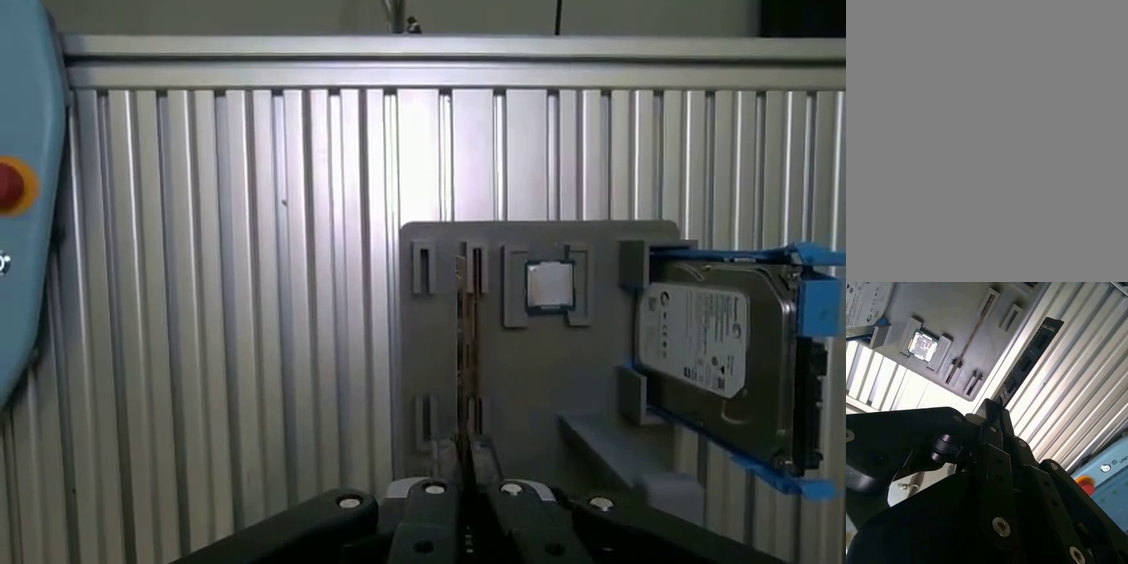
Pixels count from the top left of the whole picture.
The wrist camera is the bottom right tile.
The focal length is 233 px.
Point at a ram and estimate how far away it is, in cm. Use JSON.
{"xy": [1033, 352], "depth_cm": 14.0}
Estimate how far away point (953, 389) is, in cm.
36.7
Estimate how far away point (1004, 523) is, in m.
0.06
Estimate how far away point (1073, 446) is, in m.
0.42
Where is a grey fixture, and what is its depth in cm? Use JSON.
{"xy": [957, 317], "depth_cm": 32.1}
